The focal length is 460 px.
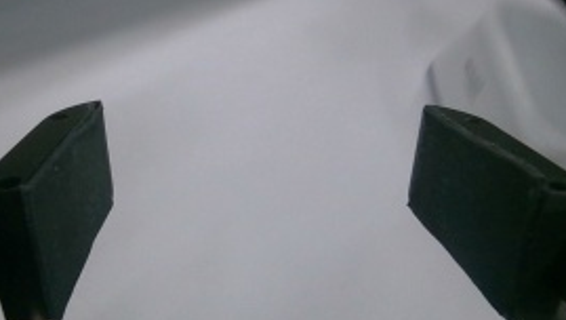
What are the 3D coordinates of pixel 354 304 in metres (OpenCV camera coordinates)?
(0.036, 0.075, 0.245)

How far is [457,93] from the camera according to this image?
32.9 centimetres

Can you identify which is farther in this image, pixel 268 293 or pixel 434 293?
pixel 434 293

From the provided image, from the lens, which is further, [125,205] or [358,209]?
[358,209]

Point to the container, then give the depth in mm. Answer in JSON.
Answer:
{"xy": [543, 87], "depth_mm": 291}

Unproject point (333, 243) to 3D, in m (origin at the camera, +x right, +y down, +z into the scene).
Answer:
(0.027, 0.045, 0.255)

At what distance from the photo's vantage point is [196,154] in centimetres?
23.8

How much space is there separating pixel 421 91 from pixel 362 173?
0.100 metres

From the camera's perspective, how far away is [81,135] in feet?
0.285

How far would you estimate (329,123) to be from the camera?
292 millimetres

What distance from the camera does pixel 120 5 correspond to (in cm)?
25.3

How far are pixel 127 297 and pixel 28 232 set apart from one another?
135mm

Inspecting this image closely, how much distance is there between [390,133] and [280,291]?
0.139m

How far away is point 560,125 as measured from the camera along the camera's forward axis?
281mm

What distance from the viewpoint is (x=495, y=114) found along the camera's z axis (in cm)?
29.8

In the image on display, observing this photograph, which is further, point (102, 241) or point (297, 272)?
point (297, 272)

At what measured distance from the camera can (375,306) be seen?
25.1 centimetres

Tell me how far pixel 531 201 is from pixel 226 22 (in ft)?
0.788
